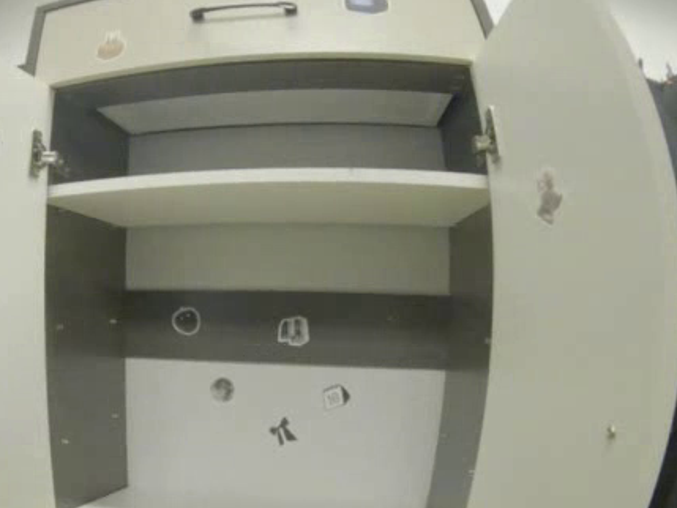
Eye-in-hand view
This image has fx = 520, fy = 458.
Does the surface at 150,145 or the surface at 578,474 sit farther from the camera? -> the surface at 150,145
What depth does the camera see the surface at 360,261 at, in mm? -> 802 millimetres
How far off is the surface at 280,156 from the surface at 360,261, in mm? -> 228 millimetres
